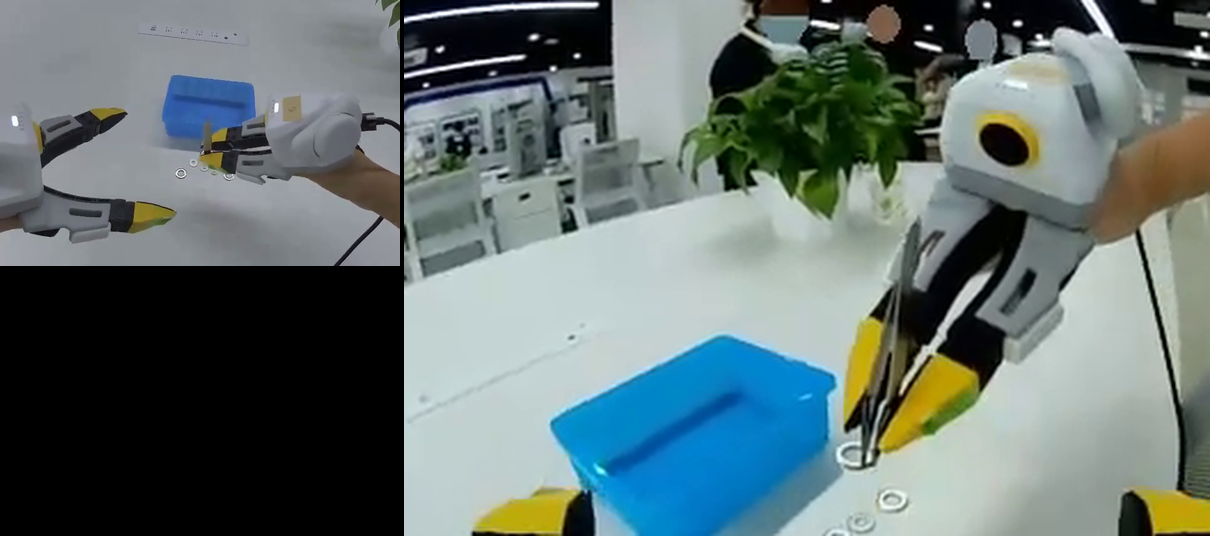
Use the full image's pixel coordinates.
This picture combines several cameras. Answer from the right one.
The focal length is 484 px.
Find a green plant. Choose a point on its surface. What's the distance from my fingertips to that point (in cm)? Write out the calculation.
Where the fingertips would meet: at (865, 508), depth ≈ 11.6 cm
Green plant: at (809, 131), depth ≈ 65.9 cm
Forward = object depth − fingertip depth = 65.9 − 11.6 = 54.3 cm
Right of the fingertips ≈ -6.3 cm
Down from the fingertips ≈ -27.1 cm
Distance = √(forward² + right² + down²) = √(54.3² + (-6.3)² + (-27.1)²) = 61.0 cm
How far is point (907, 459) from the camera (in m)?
0.32
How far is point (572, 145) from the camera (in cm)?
308.5
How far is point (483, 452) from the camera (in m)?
0.29
